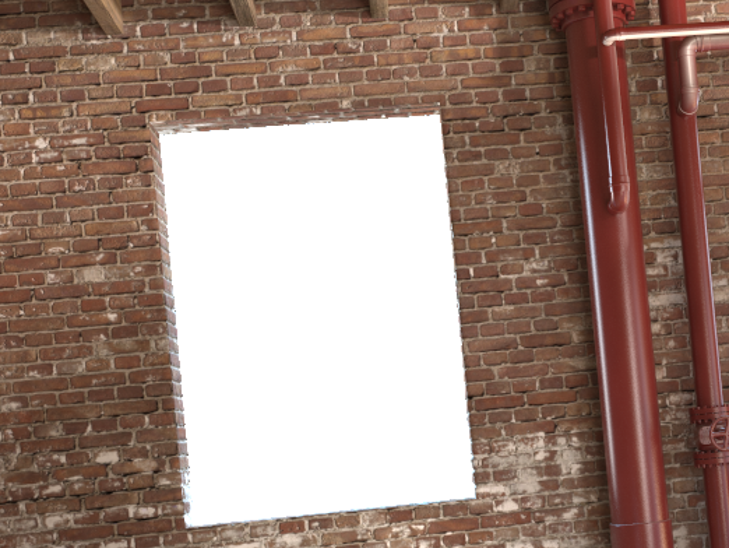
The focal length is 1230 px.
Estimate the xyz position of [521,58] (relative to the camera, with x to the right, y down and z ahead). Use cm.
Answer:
(72, -98, 575)

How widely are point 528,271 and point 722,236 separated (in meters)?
0.92

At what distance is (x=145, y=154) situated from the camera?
575 centimetres

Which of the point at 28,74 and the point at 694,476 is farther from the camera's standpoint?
the point at 28,74

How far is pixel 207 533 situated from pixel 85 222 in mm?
1471

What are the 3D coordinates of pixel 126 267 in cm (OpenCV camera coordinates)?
(-104, -2, 569)

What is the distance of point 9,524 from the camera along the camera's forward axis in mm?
5555

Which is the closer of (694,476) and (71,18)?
(694,476)

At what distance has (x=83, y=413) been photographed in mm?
5612

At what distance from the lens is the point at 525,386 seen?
18.2 feet

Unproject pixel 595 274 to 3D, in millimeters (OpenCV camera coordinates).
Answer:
(1006, -3, 5340)

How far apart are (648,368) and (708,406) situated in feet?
1.06

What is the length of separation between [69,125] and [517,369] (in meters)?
2.26

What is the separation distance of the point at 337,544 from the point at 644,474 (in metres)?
1.41

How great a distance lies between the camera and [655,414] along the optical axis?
17.2ft

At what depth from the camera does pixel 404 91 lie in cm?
574

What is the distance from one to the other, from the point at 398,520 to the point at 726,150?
227cm

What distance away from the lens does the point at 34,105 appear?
5.81 meters

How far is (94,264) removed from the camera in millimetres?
5692

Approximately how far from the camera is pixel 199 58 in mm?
5805
